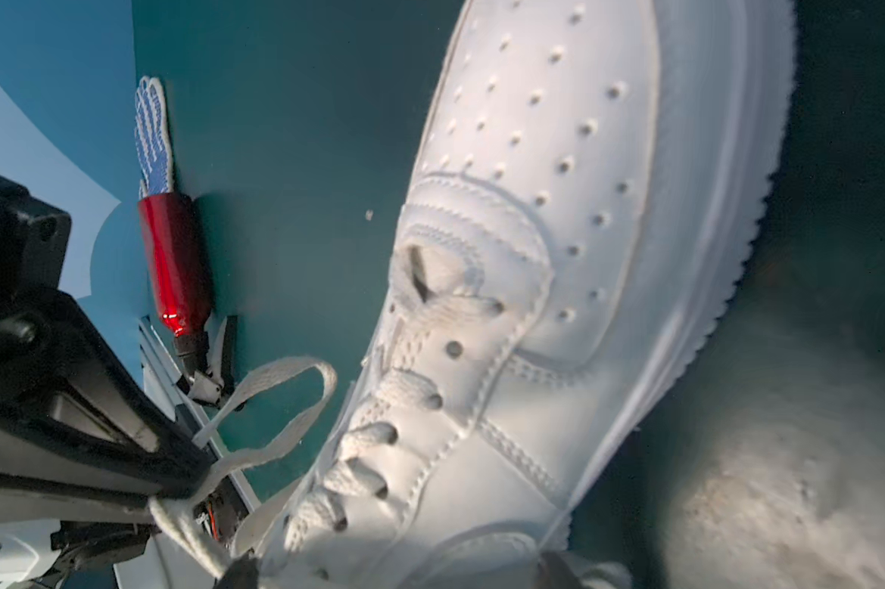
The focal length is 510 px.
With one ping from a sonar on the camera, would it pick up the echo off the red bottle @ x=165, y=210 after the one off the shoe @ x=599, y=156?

Yes

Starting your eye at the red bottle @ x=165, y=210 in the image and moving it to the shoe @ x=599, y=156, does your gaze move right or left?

Right

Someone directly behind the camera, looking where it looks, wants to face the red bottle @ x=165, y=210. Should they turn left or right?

Left

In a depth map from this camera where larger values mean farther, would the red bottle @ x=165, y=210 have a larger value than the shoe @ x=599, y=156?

Yes

